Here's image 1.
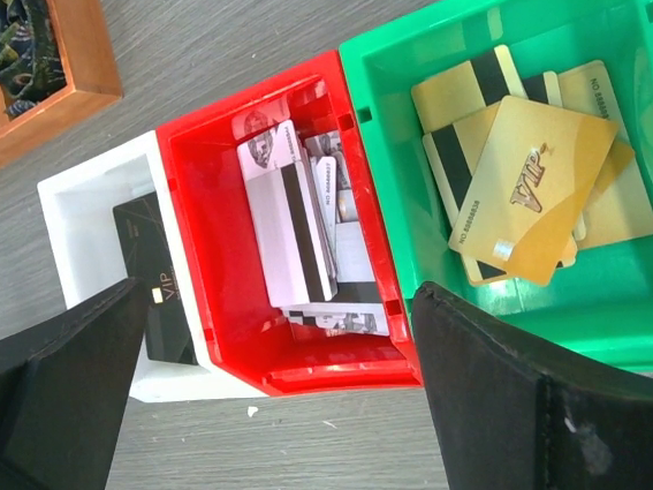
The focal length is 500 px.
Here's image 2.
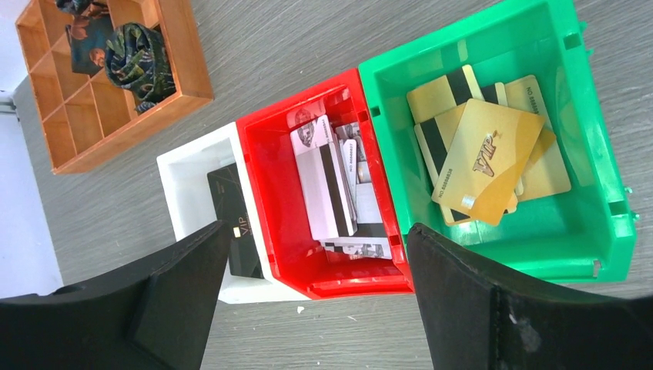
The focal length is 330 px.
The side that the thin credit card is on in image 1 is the right.
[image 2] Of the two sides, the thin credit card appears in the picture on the right.
